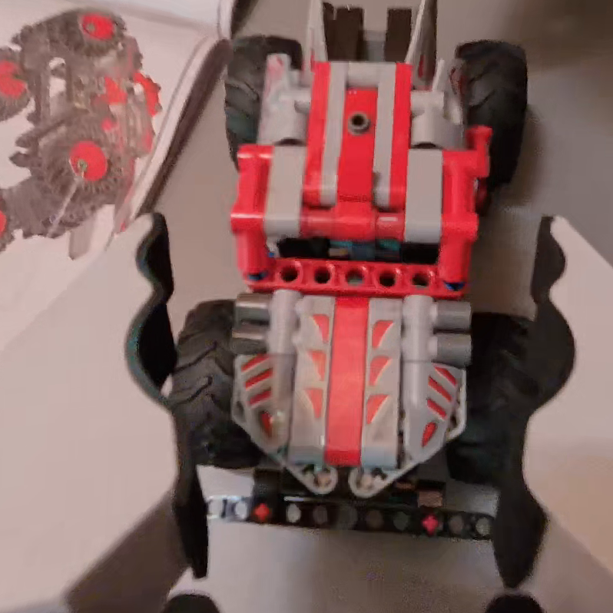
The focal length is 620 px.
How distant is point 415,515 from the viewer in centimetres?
18.3

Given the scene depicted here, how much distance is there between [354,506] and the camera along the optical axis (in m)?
0.18

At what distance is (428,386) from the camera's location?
13.9cm

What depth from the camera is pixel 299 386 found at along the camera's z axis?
0.14m

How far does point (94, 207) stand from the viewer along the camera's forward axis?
0.27 metres

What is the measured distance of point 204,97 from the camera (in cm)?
29.4

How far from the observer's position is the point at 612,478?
7.2 cm

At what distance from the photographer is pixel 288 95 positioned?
0.511 feet
